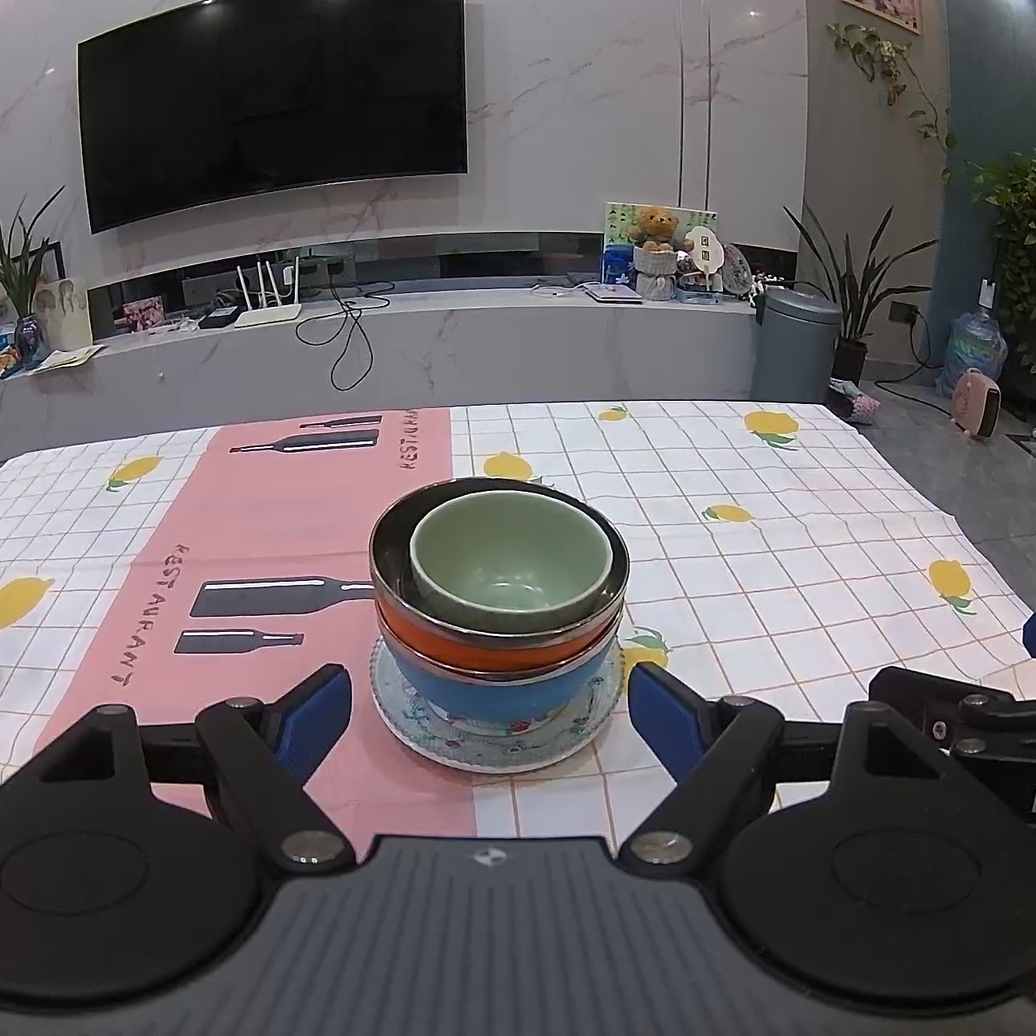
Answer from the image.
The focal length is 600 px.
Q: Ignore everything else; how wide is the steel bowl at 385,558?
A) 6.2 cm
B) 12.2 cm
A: B) 12.2 cm
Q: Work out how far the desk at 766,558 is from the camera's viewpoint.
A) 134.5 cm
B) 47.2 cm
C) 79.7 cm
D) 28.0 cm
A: B) 47.2 cm
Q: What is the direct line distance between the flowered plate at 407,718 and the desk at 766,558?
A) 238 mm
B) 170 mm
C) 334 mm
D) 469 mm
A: C) 334 mm
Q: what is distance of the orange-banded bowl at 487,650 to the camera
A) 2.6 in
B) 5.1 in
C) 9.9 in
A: C) 9.9 in
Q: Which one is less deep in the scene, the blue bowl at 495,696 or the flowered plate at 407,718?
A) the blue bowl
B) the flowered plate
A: A) the blue bowl
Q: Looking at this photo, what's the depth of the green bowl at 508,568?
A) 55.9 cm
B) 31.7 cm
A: B) 31.7 cm
